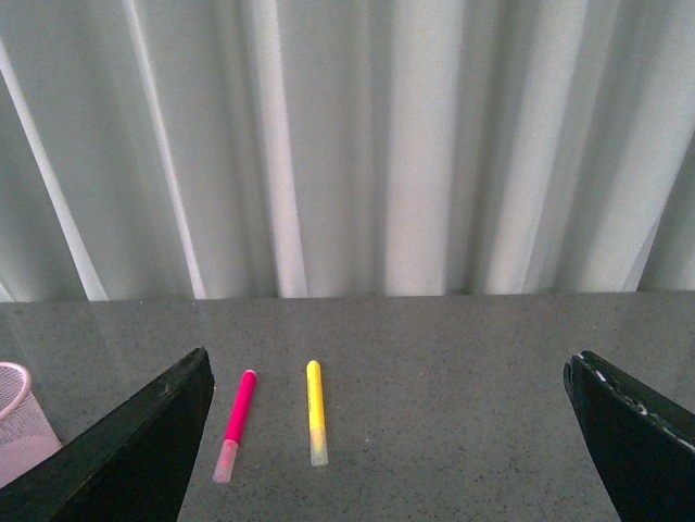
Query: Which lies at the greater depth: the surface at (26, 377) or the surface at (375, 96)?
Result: surface at (375, 96)
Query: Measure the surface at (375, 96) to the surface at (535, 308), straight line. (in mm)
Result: 369
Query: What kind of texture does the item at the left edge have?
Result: A fine mesh
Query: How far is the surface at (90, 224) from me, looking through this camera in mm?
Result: 591
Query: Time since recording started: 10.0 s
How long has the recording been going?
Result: The recording has been going for 10.0 s.
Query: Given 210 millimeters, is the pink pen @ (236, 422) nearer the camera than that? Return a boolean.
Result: false
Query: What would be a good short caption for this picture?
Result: Two bright markers on a grey surface
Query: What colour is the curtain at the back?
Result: The curtain is a pale grey.
